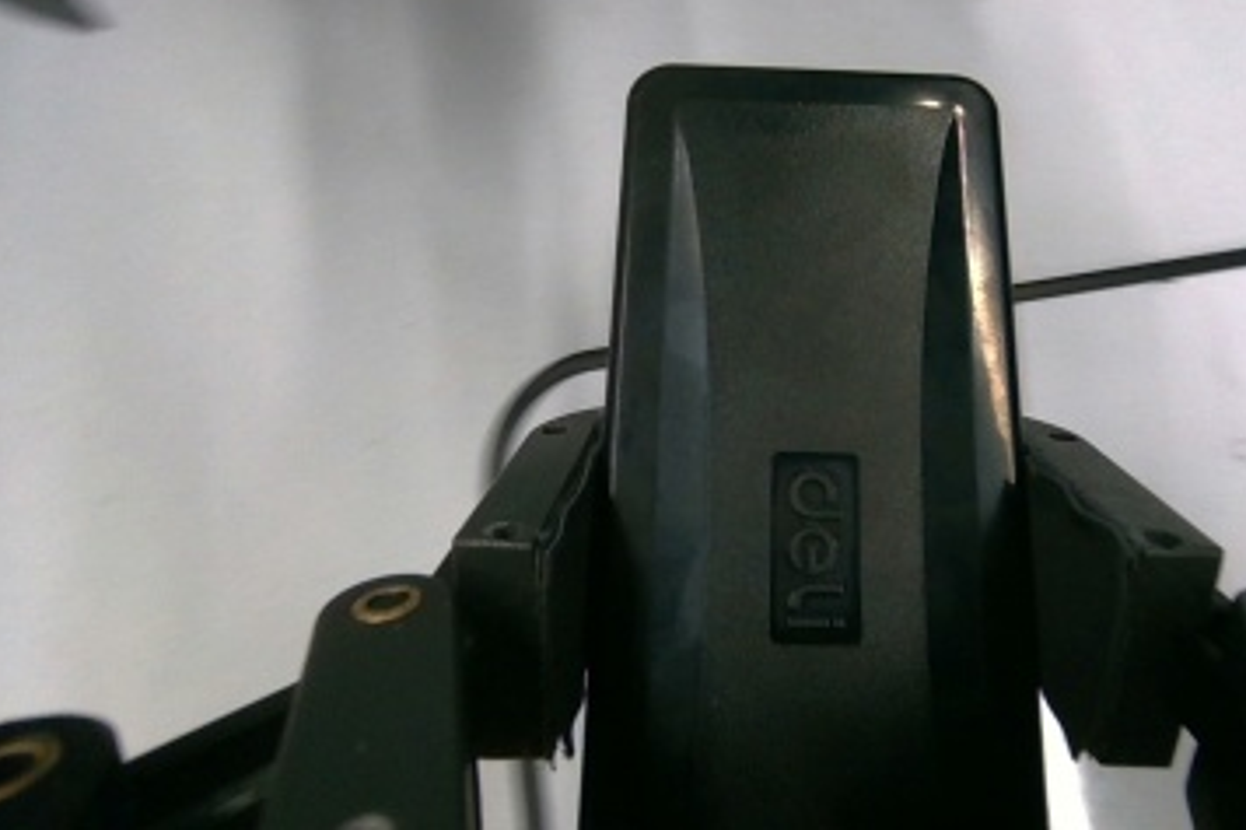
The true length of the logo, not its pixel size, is 1.8 centimetres.
